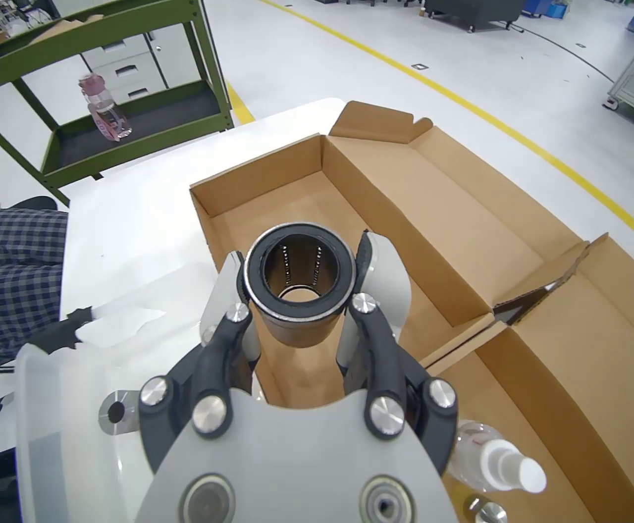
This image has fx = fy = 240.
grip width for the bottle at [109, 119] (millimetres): 86
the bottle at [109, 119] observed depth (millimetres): 791
